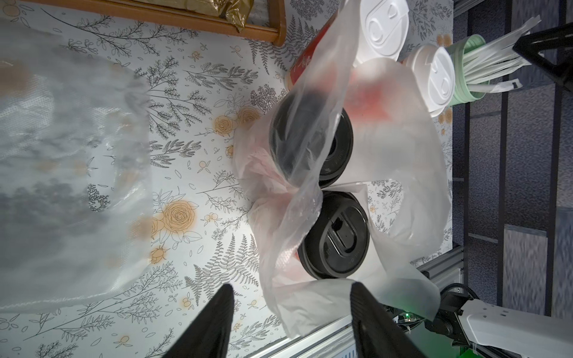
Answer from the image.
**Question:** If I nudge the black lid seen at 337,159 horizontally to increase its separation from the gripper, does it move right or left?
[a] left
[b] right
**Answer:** [b] right

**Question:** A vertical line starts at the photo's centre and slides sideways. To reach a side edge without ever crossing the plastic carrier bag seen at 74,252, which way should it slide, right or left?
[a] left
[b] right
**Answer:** [b] right

